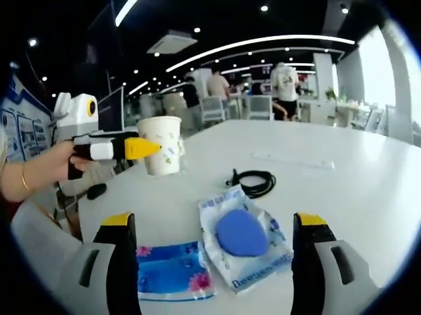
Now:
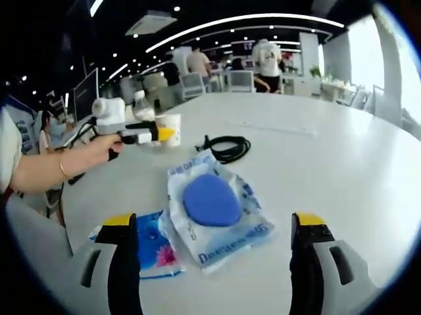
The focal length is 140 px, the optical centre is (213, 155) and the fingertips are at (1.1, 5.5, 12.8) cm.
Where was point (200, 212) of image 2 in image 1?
[232, 243]
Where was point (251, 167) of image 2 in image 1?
[277, 202]
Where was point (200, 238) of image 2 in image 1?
[233, 267]
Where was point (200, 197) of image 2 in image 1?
[232, 230]
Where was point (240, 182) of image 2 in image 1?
[268, 217]
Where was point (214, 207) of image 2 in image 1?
[245, 239]
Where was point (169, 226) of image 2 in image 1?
[204, 256]
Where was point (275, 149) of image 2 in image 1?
[298, 184]
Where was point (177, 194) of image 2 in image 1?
[210, 227]
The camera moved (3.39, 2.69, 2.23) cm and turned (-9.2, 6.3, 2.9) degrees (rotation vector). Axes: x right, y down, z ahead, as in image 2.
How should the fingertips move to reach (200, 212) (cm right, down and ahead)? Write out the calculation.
Same point in image 1: (232, 243)
Lens distortion: too large to triangulate
Estimated depth ~ 18.4 cm
Right of the camera ~ -1.8 cm
Down from the camera ~ 8.1 cm
Offset = (right, down, depth) - fingertips = (-1.8, 8.1, 18.4) - (1.1, 5.5, 12.8) = (-2.9, 2.6, 5.6) cm
Between the fingers? no
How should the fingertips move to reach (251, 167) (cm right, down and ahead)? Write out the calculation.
Same point in image 1: (277, 202)
Lens distortion: too large to triangulate
Estimated depth ~ 26.7 cm
Right of the camera ~ 7.5 cm
Down from the camera ~ 2.4 cm
Offset = (right, down, depth) - fingertips = (7.5, 2.4, 26.7) - (1.1, 5.5, 12.8) = (6.4, -3.1, 13.9) cm
Between the fingers? no
